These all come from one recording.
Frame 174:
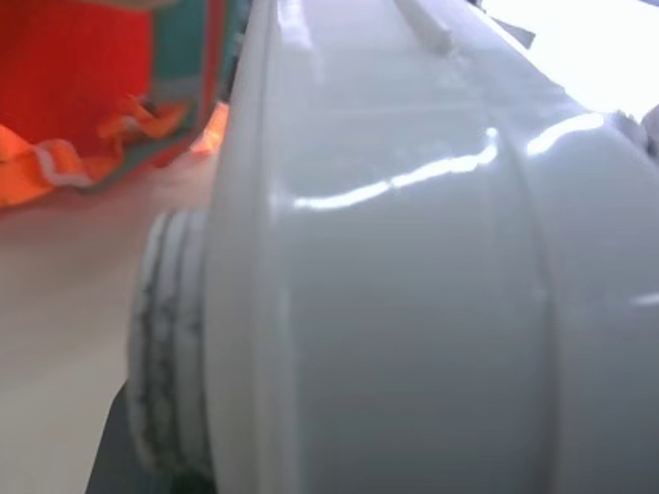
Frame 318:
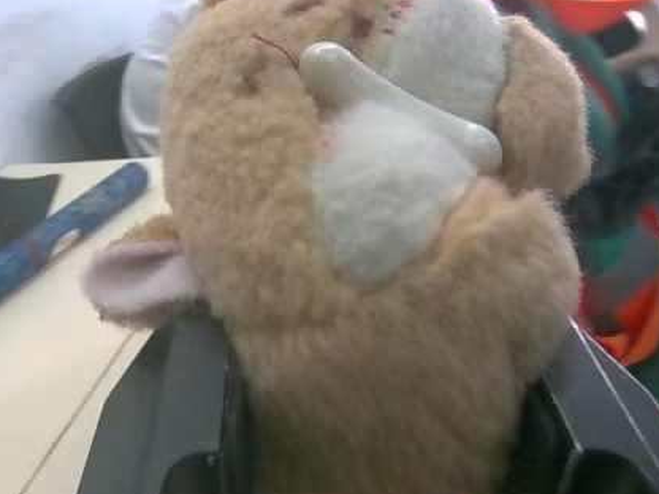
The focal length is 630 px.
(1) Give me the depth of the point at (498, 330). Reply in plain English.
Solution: It's about 6.6 cm away.
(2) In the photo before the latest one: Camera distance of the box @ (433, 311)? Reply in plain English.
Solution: It's about 5.3 cm away.
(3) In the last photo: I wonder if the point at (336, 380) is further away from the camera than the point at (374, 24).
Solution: nope
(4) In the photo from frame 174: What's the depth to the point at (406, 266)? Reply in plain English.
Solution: Depth: 5.3 cm.
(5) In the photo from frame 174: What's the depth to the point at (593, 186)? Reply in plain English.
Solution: 5.8 cm or so.
